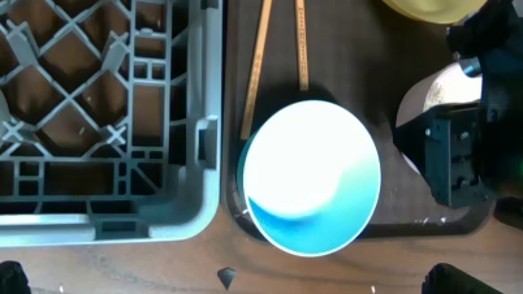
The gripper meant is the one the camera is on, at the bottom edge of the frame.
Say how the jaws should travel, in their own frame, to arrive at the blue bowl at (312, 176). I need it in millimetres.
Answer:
Right: 80 mm, down: 119 mm and forward: 245 mm.
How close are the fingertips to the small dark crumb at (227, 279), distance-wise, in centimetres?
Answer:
26.9 cm.
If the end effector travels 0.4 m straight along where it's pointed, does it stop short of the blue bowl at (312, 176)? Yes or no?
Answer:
No.
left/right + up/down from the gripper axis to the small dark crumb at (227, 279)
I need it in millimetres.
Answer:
Right: 6 mm and down: 188 mm.
